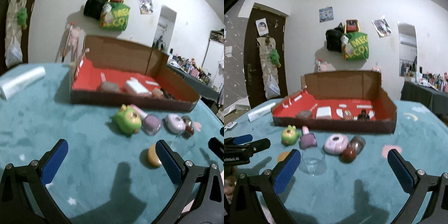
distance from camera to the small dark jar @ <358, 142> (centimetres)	18.9
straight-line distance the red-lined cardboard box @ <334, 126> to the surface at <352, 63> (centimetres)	126.8
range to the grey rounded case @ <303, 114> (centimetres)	32.5
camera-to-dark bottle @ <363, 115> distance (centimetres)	28.7
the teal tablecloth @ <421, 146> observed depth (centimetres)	17.4
